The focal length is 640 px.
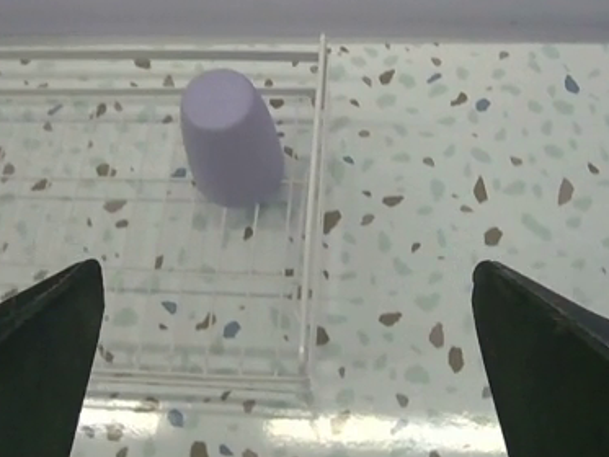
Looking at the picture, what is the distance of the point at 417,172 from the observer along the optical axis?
1.927 feet

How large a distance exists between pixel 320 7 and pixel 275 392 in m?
0.373

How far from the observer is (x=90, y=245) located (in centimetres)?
57.4

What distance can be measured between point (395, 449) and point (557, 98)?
35.8cm

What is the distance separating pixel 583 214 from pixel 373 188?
185 mm

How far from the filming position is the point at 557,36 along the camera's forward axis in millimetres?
639

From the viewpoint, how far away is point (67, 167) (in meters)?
0.607

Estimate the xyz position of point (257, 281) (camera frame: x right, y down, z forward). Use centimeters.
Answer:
(-4.1, 4.5, 55.4)

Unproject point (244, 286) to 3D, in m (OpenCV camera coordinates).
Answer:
(-0.052, 0.049, 0.552)

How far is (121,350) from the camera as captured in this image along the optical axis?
53.6 cm

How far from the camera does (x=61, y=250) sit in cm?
57.4

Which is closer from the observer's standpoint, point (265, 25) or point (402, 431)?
point (402, 431)

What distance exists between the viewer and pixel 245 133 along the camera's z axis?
1.474ft

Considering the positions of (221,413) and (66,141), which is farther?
(66,141)

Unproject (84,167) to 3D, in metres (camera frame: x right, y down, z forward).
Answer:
(-0.211, -0.059, 0.606)

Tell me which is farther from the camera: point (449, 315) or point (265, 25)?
point (265, 25)

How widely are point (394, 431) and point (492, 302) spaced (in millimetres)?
393

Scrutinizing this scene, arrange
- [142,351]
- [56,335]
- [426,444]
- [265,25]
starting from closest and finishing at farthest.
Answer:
[56,335] < [426,444] < [142,351] < [265,25]

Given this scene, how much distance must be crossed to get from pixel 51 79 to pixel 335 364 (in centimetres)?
40.9

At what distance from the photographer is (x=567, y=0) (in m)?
0.607

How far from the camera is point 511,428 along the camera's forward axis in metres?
0.124

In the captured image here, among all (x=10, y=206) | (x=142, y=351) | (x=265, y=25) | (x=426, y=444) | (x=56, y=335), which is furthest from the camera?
(x=265, y=25)

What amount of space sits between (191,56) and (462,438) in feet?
1.416
